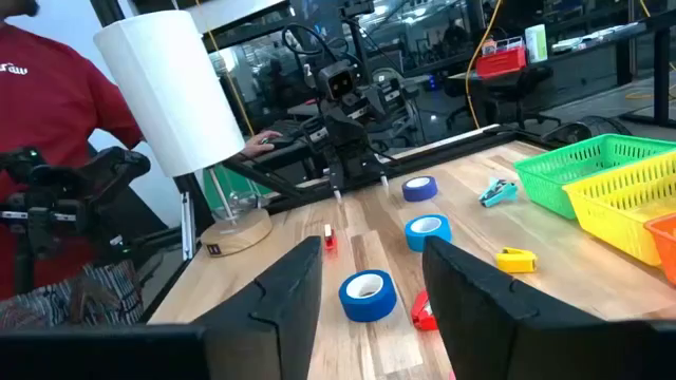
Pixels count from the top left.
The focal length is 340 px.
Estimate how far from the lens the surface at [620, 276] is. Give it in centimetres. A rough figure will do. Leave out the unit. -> 32
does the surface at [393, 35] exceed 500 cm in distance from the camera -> no
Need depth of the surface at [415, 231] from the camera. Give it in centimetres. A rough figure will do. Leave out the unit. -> 48
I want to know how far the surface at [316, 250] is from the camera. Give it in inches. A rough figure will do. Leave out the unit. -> 4
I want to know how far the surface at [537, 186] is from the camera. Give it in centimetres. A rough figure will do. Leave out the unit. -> 46
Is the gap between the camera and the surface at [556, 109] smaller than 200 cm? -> no
